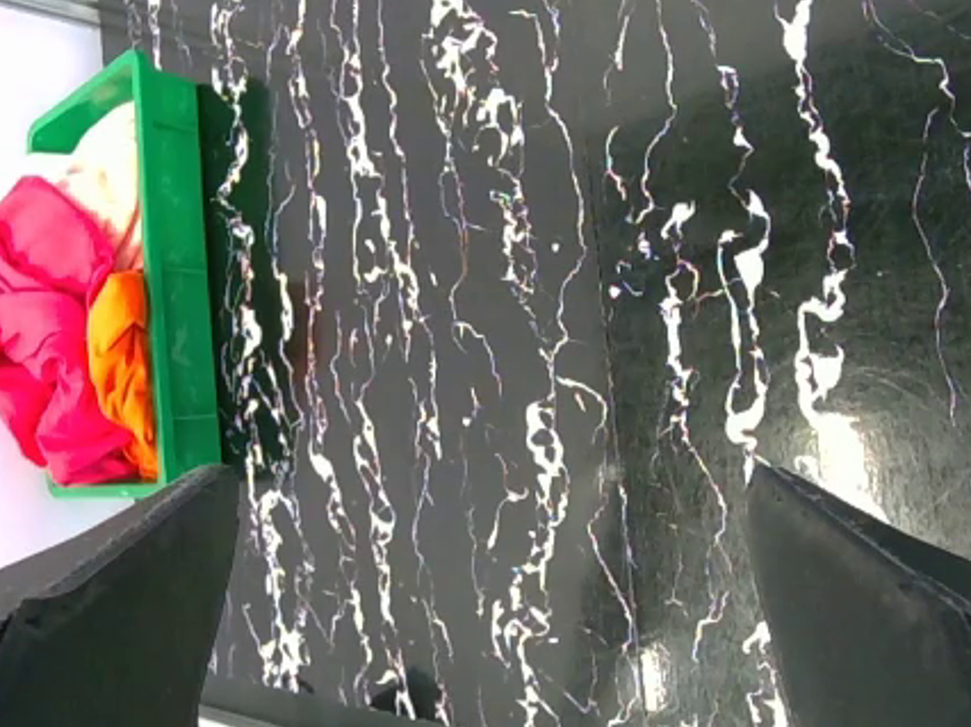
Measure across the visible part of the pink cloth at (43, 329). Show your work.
True size ≈ 26.2 cm
Edge pixels: (28, 178), (60, 482)
Size in pixels = √((60 - 28)² + (482 - 178)²) = 306 px
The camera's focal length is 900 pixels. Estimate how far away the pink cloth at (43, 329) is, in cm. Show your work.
Distance = focal length × true size / size in pixels = 900 × 26.2 / 306 = 77.1 cm
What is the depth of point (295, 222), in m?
0.68
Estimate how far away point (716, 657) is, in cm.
44.6
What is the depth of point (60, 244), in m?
0.75
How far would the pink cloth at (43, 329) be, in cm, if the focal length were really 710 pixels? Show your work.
Distance = focal length × true size / size in pixels = 710 × 26.2 / 306 = 60.8 cm
